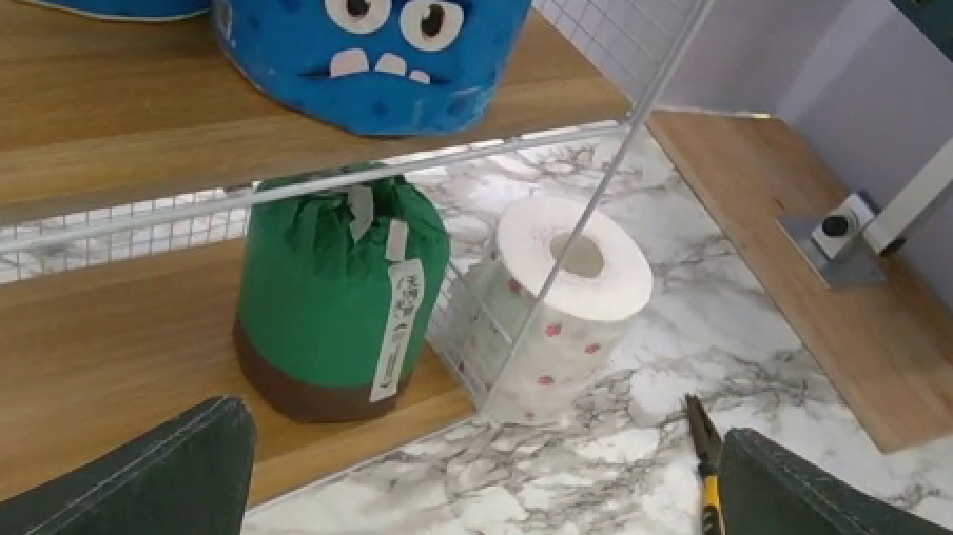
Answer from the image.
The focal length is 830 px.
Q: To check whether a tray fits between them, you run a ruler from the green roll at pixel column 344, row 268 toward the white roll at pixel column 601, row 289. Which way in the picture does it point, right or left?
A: right
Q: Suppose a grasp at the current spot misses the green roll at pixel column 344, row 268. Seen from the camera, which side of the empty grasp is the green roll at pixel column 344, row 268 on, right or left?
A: left
